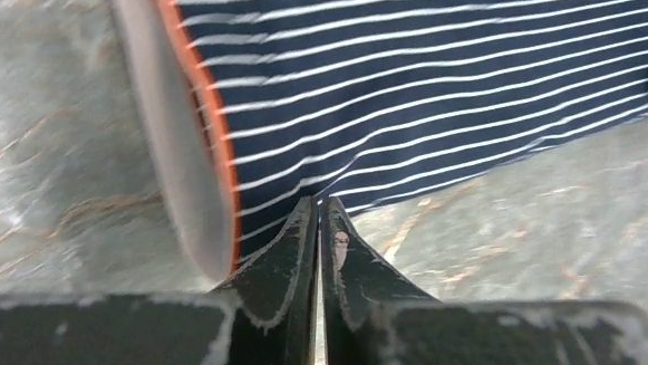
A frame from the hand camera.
### How far off is the striped underwear at pixel [421, 26] from the hand's fingertips? Reply in plain English.
Right now, the striped underwear at pixel [421, 26] is 7.3 cm from the gripper tips.

